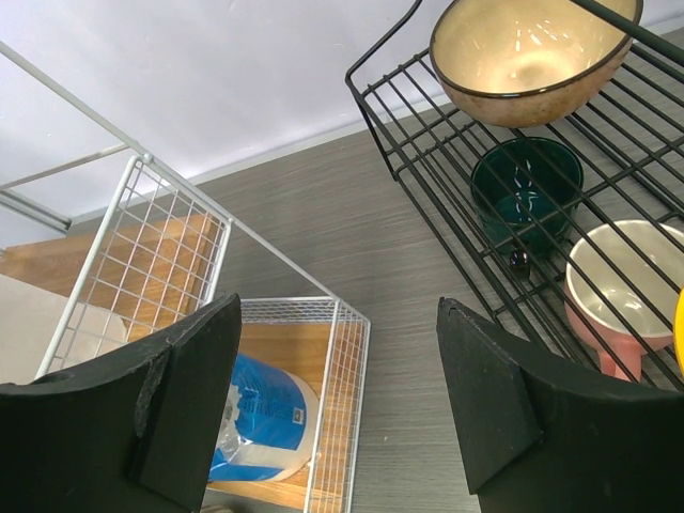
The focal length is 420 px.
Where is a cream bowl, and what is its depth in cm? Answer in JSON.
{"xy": [518, 63], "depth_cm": 33.0}
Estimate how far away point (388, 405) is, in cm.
42.6
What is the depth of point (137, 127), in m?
0.675
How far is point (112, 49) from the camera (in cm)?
54.6
